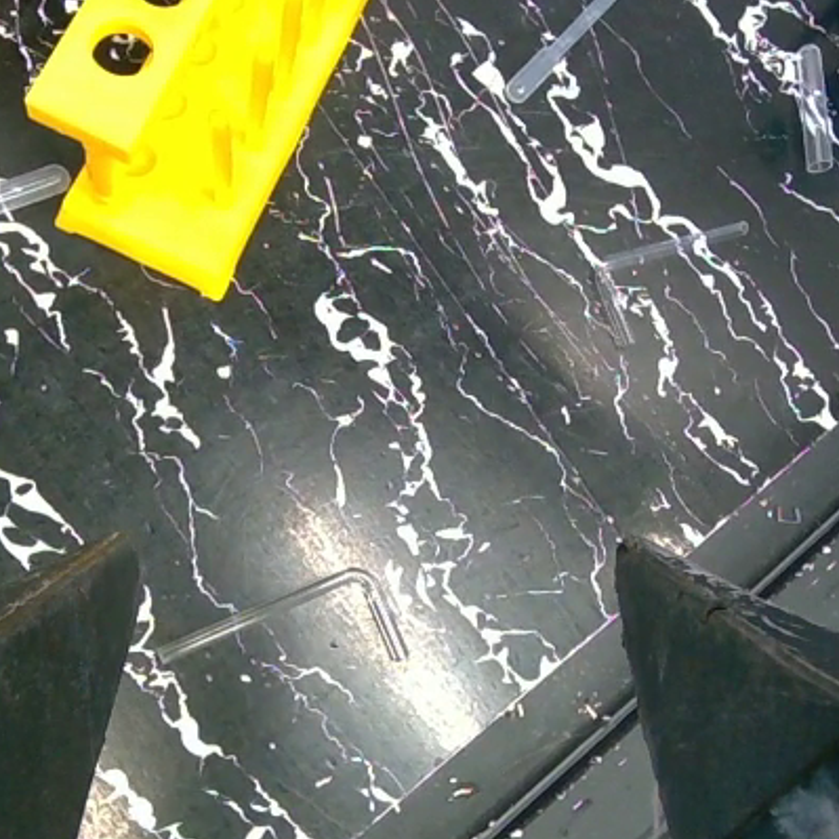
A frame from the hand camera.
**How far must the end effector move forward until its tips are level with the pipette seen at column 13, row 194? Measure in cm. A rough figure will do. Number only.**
23

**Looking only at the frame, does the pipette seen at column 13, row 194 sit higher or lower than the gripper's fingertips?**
Higher

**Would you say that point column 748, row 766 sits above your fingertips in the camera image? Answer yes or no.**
No

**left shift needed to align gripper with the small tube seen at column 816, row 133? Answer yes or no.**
No

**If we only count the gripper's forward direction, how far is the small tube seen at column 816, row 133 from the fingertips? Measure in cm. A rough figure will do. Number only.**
36

